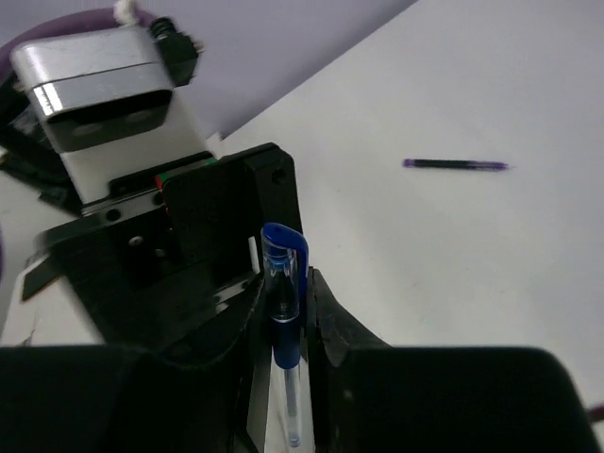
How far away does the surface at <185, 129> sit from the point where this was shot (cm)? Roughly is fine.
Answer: 16cm
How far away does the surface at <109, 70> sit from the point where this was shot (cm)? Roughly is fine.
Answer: 12cm
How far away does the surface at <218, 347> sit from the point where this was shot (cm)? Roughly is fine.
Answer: 7cm
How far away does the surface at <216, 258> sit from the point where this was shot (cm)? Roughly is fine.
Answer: 17cm
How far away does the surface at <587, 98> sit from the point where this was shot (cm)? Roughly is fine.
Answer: 39cm
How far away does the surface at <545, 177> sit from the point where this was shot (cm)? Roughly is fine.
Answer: 37cm
